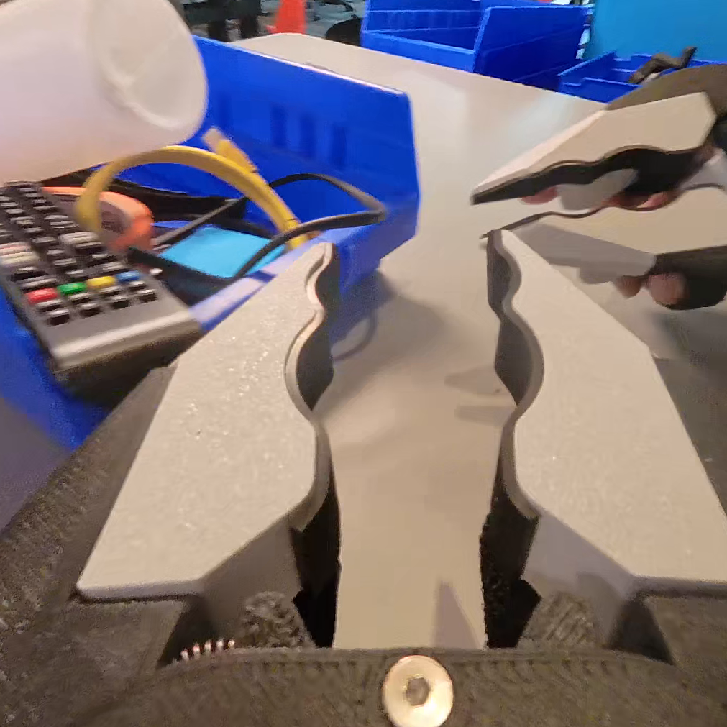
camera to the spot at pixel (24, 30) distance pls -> 22.9cm.
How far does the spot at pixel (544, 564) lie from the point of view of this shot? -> 7.1cm.
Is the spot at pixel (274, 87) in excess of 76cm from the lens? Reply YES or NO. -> NO.
